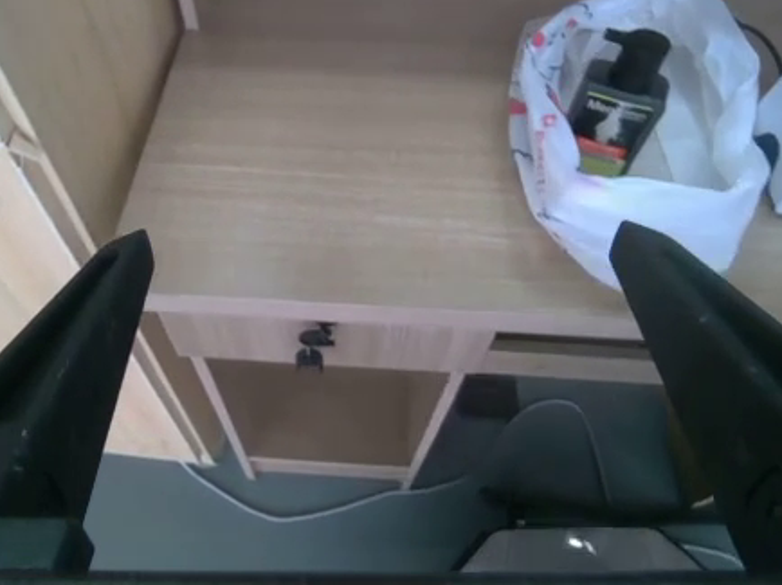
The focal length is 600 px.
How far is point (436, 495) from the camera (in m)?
1.066
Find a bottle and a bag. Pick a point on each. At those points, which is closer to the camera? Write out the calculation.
Bottle: pixel (618, 101), depth: about 45.2 cm
Bag: pixel (691, 189), depth: about 39.4 cm
Depths: 39.4 < 45.2
Closer: bag
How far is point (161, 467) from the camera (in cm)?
109.1
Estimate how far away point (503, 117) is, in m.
0.572
